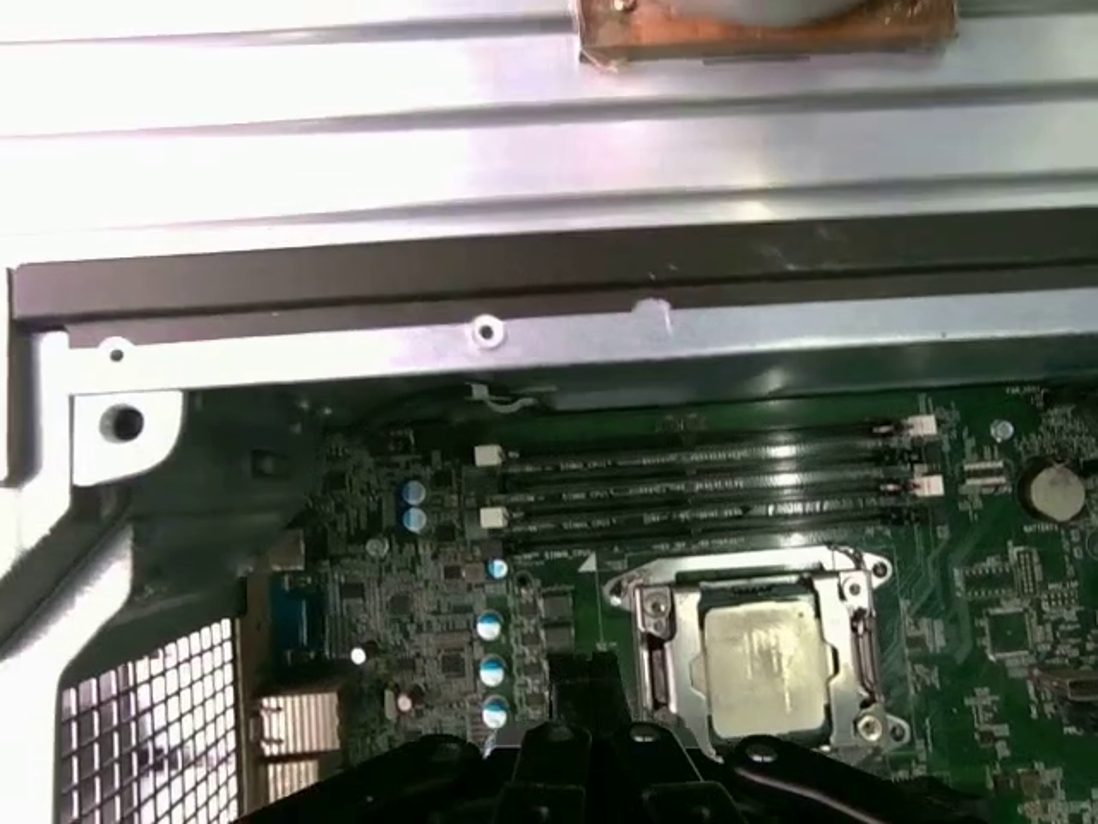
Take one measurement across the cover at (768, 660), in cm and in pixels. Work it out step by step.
True span ≈ 8.4 cm
Edge pixels: (635, 671), (878, 651)
Span in pixels = √((878 − 635)² + (671 − 651)²) = 244 px
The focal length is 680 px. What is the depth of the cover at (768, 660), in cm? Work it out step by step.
Depth = focal length × true span / span in pixels = 680 × 8.4 / 244 = 23.4 cm
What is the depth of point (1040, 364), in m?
0.221
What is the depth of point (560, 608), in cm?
23.1
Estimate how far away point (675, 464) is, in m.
0.240
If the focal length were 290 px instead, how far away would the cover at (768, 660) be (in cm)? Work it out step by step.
Depth = focal length × true span / span in pixels = 290 × 8.4 / 244 = 10.0 cm
